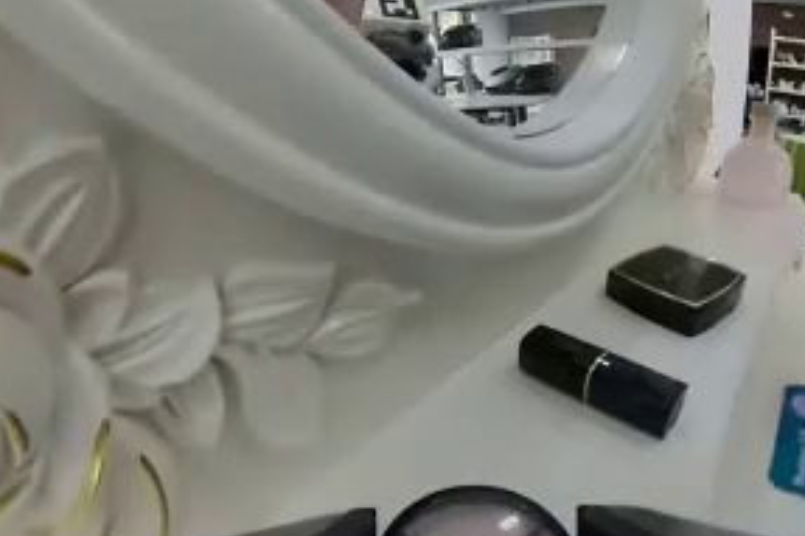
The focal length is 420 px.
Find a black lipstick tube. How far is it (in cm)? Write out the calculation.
Pixel: (587, 374)
Opposite edges: (519, 345), (676, 413)
Size in the image = sqrt((676 - 519)^2 + (413 - 345)^2) = 171 px
Actual size: about 7.4 cm
Depth = focal length * actual size / size in the image = 420 * 7.4 / 171 = 18.2 cm
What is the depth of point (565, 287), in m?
0.271
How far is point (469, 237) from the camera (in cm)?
15.7
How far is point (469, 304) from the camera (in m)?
0.194
